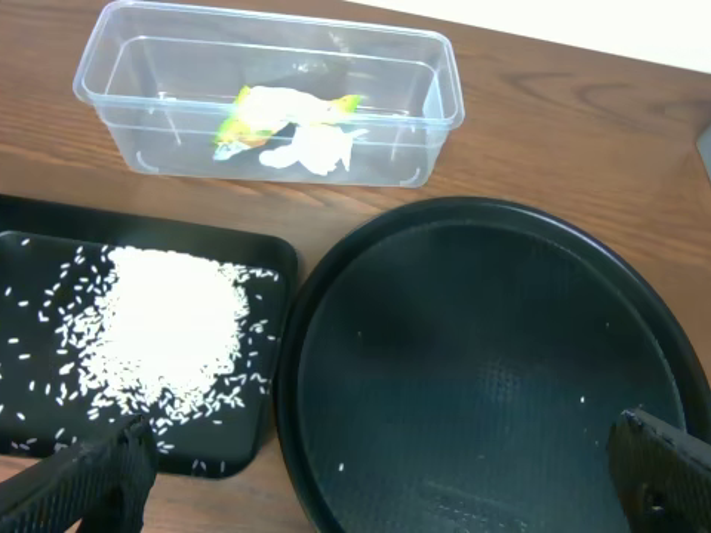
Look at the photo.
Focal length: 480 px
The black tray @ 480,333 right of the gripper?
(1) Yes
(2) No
(1) Yes
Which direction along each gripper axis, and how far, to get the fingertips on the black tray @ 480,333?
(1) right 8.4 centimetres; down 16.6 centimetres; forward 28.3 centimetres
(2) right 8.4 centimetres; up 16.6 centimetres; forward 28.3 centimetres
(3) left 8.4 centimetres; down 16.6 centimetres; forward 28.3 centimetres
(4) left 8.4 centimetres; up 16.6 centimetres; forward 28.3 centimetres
(1) right 8.4 centimetres; down 16.6 centimetres; forward 28.3 centimetres
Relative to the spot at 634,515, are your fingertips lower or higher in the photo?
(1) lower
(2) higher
(2) higher
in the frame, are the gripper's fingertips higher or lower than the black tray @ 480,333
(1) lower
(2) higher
(1) lower
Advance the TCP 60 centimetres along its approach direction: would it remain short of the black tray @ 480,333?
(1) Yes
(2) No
(2) No
